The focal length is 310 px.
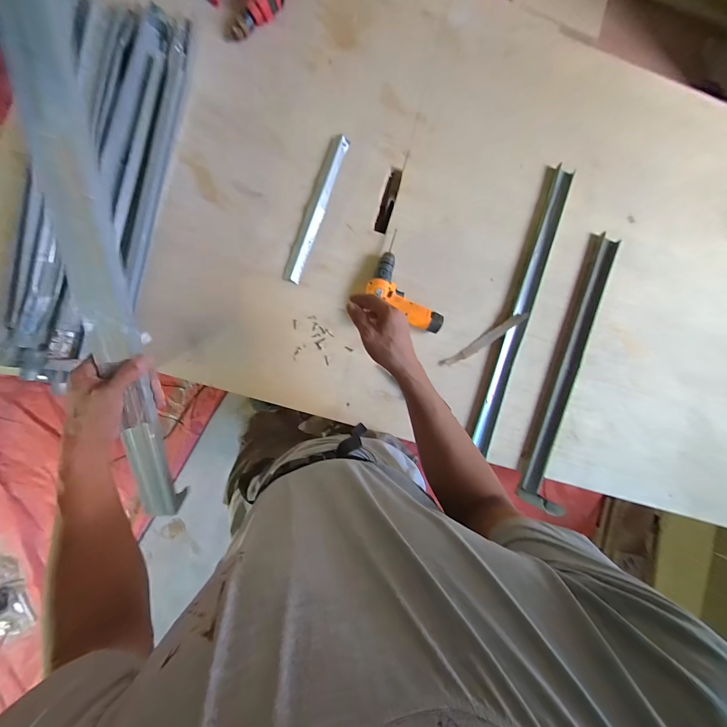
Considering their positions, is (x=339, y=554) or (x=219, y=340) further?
(x=219, y=340)

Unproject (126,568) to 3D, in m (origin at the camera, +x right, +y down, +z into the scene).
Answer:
(-0.305, 0.264, 0.395)

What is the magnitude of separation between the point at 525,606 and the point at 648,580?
6.706 ft

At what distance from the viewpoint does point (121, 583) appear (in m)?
0.386

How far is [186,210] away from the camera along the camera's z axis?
72.3 centimetres

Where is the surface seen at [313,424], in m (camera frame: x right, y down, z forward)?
(-0.248, 0.298, 1.508)

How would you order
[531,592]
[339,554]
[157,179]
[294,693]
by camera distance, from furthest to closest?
[157,179], [339,554], [531,592], [294,693]

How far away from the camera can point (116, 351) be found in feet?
1.337

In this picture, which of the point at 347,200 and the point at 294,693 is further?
the point at 347,200

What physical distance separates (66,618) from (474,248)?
3.308 ft

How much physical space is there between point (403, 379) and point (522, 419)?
1.580 feet

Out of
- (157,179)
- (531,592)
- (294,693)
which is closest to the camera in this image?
(294,693)

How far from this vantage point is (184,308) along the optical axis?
28.53 inches

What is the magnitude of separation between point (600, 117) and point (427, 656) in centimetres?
122.8

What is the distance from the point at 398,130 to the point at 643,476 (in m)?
1.119

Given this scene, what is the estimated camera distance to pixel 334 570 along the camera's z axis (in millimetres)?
264

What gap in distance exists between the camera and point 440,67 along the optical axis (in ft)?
2.718

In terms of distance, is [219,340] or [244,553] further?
[219,340]

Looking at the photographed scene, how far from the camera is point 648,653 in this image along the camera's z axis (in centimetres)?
19.3

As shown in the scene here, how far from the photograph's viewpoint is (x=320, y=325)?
76.2cm

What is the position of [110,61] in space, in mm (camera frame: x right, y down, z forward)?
(-546, -653, 664)

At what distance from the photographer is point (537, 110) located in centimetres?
83.0

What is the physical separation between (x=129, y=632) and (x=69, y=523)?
0.150 m
